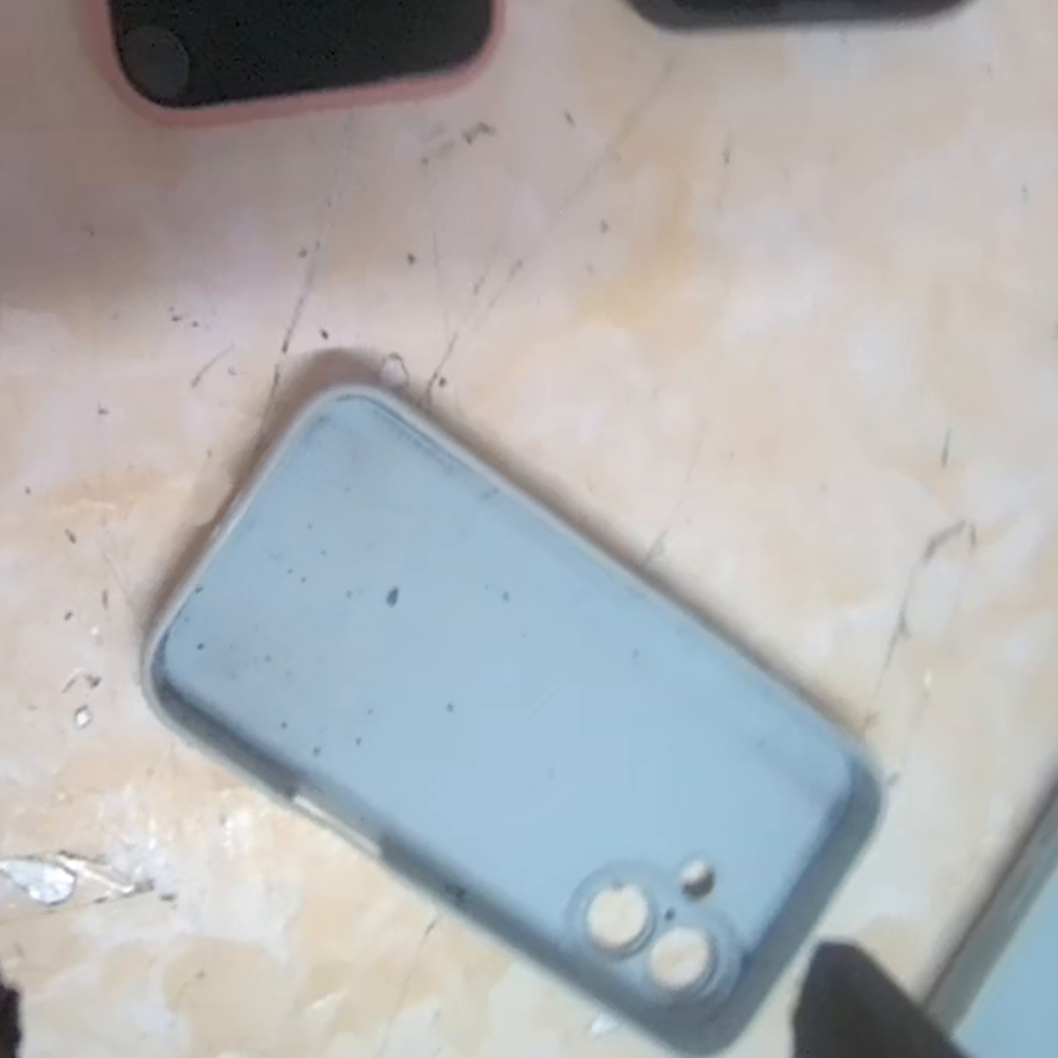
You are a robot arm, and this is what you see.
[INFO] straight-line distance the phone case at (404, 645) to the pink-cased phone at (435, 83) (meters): 0.10
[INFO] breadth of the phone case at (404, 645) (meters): 0.08
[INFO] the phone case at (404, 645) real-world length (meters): 0.15
